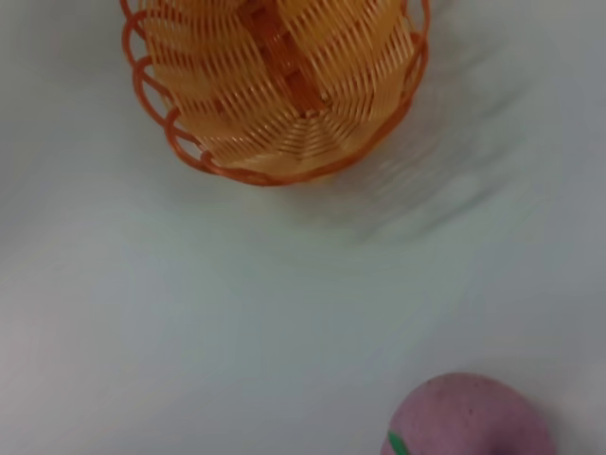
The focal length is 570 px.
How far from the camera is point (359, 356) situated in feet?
0.841

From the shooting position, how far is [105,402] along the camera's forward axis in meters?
0.280

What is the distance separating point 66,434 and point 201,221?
0.398 ft

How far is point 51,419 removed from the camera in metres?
0.284

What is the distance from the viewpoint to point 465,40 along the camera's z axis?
0.285 meters

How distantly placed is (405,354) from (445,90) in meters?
0.128

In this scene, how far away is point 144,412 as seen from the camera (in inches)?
10.75

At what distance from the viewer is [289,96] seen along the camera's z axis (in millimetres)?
294

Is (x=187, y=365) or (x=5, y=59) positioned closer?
(x=187, y=365)

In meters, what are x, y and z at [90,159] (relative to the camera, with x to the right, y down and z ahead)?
(-0.123, -0.039, 0.325)

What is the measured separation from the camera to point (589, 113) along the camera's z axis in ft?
0.860

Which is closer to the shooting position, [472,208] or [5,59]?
[472,208]

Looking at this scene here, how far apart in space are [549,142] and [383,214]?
0.082 meters

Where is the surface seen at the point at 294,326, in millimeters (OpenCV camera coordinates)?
(-7, 46, 268)

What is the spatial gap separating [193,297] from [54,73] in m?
0.174

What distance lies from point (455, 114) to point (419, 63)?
33 millimetres

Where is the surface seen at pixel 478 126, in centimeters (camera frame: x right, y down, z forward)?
(8.0, -4.8, 27.2)

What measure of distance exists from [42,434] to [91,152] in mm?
151

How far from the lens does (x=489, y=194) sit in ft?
0.864

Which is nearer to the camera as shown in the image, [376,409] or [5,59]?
[376,409]

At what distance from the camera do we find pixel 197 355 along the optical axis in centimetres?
27.5
